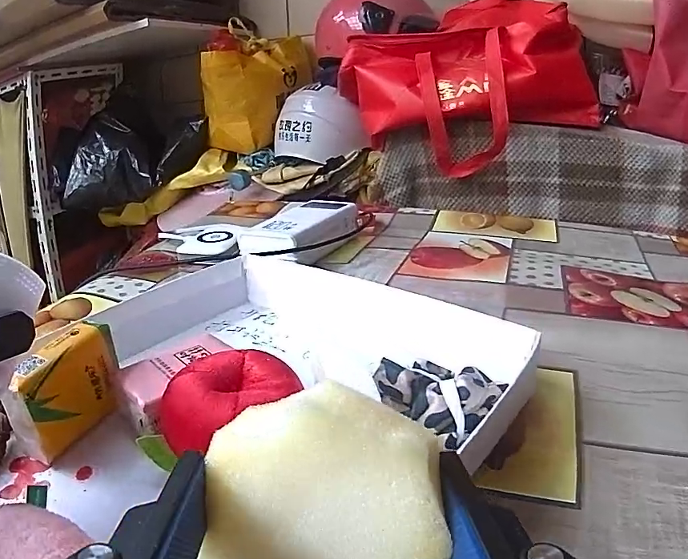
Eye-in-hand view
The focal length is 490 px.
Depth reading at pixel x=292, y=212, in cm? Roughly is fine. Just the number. 54
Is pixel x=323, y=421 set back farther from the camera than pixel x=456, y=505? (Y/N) Y
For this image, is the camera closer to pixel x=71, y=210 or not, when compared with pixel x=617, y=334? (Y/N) N
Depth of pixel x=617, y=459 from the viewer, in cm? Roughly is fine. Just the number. 22
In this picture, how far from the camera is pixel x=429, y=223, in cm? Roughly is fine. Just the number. 61
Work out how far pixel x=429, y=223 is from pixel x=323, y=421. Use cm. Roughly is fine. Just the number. 52
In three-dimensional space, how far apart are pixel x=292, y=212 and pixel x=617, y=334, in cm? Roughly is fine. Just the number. 35
